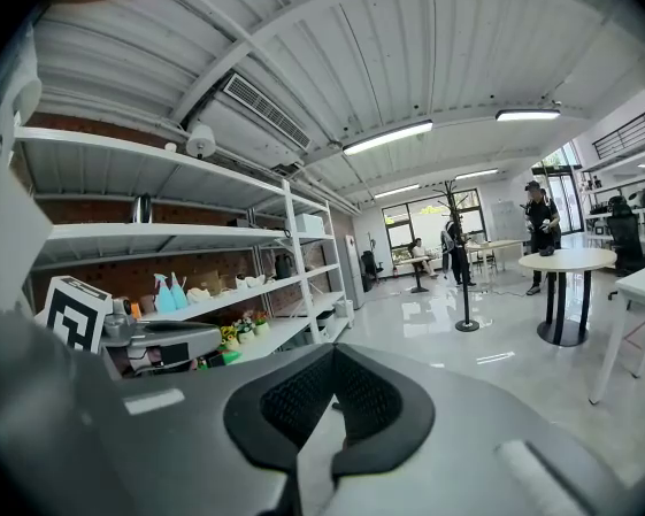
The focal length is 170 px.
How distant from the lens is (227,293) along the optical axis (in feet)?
3.498

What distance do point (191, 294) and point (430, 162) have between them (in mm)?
4593

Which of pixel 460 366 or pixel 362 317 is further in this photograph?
pixel 362 317

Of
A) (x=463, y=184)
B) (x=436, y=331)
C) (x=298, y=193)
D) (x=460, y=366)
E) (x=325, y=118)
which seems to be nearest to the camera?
(x=460, y=366)

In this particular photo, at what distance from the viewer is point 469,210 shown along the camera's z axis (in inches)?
163.63

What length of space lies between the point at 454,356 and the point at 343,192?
415.6 centimetres

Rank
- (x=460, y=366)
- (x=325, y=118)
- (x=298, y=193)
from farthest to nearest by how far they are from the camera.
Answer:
(x=298, y=193), (x=325, y=118), (x=460, y=366)

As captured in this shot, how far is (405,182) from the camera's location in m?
4.277

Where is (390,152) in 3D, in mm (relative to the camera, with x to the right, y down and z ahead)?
(1226, -1983, 2831)

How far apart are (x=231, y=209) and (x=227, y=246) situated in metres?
0.453

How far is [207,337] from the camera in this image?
0.165m

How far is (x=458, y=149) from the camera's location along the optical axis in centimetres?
267.1

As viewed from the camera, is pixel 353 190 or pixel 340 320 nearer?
pixel 340 320

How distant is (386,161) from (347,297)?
2.870m

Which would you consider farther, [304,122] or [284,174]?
[284,174]

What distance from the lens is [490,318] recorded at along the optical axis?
149.9 cm

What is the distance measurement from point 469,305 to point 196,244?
10.913ft

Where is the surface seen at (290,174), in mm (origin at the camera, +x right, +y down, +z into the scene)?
(-507, -1297, 2560)

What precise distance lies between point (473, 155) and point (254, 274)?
491.6 centimetres

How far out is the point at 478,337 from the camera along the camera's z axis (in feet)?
4.237

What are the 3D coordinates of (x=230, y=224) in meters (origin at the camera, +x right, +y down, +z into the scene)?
(-0.632, -0.231, 1.131)

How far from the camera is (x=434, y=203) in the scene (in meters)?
4.529

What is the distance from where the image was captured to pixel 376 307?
3148 mm
